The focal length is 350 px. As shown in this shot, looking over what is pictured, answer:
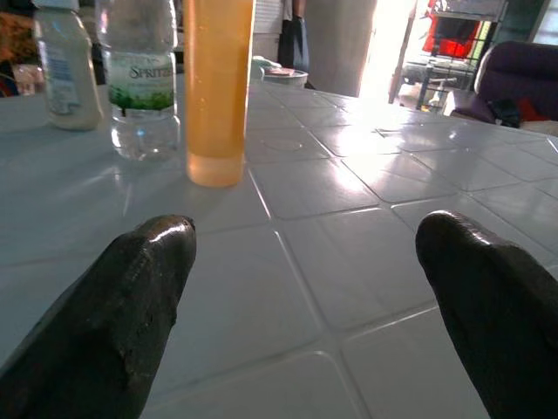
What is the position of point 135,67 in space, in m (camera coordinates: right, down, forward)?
(-0.123, -0.119, 0.304)

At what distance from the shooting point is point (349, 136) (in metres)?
0.503

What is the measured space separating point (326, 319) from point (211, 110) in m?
0.184

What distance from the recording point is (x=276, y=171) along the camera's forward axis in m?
0.355

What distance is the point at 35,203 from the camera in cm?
25.9

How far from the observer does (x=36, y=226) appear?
0.234 metres

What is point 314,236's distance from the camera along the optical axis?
0.259 metres

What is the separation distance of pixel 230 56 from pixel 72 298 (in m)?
0.241

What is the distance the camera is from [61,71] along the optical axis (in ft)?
1.226

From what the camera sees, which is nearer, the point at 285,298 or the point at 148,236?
the point at 148,236

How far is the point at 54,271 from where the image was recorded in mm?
201

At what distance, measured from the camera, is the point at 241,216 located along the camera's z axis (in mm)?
273

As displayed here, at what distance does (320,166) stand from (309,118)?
213mm

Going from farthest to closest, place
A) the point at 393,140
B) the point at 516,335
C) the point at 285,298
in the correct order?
the point at 393,140 → the point at 285,298 → the point at 516,335

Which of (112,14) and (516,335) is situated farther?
(112,14)

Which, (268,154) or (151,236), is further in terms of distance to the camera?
(268,154)

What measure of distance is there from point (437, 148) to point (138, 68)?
1.303 feet

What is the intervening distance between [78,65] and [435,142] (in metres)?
0.473

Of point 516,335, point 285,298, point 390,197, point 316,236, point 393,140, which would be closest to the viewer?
point 516,335

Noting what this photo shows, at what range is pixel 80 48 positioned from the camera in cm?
36.9

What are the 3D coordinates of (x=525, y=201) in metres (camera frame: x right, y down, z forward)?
(0.257, -0.005, 0.369)

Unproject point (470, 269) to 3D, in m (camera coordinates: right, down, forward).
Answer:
(0.042, 0.014, 0.077)

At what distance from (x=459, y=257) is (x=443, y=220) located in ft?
0.046
